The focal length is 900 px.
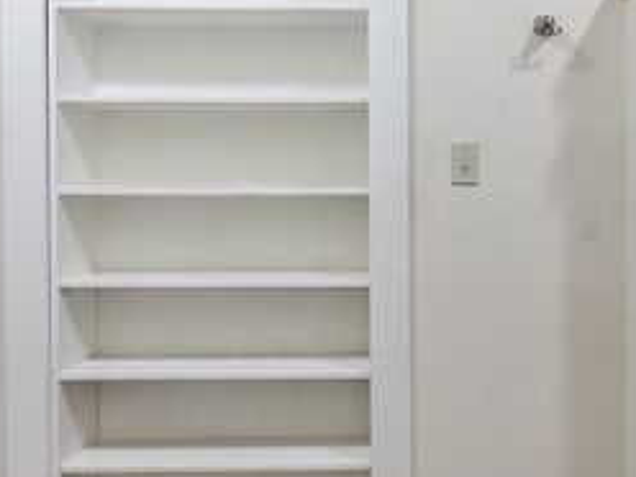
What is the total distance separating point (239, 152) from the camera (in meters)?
2.25

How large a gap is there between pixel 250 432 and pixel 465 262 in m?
0.68

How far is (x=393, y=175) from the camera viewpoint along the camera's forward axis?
2.06 m

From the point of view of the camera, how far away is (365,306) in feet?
7.37

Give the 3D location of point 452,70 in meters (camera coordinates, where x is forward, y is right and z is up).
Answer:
(2.06, 0.31, 0.39)

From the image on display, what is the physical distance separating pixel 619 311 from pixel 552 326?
6.3 inches

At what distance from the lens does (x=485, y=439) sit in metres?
2.11

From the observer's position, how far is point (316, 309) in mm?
2256

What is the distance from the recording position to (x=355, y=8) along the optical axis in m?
2.05

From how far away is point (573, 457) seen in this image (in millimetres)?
2077

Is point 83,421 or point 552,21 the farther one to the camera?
point 83,421

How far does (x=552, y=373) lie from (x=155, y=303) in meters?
0.97

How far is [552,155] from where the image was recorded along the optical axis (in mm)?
2034

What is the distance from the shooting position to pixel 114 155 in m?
2.32

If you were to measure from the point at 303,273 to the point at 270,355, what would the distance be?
0.22m

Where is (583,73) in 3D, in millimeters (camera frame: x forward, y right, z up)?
(2006, 612, 383)

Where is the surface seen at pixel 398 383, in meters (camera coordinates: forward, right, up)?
(2.09, 0.19, -0.33)

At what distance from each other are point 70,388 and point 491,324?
99cm

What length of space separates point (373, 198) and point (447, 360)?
417 millimetres
